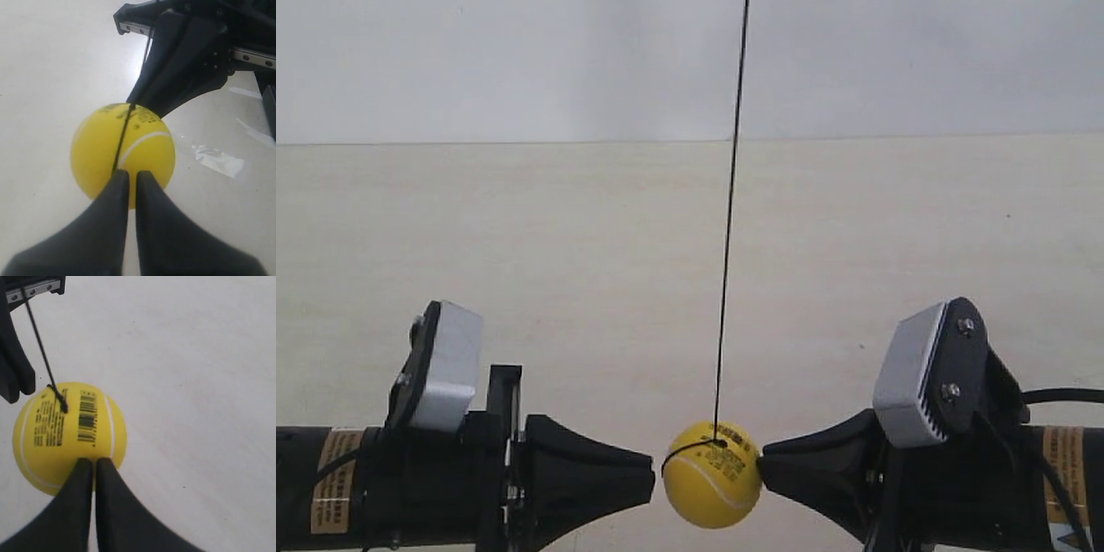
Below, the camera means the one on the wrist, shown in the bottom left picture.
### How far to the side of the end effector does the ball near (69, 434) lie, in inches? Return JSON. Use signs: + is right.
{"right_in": -0.4}

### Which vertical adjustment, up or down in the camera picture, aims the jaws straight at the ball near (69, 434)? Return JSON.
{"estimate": "up"}

